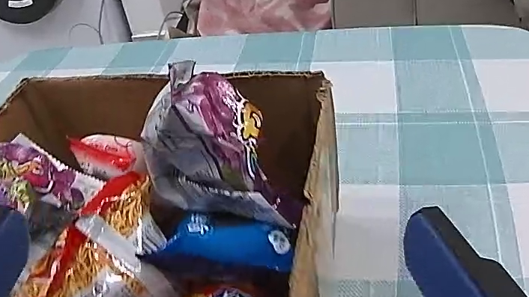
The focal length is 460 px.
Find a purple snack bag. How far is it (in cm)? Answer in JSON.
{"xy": [201, 133], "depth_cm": 16.4}
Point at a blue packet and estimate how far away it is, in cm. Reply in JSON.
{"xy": [204, 241], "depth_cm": 16.5}
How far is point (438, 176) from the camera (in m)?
0.269
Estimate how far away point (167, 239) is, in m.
0.185
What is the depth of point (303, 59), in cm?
42.5
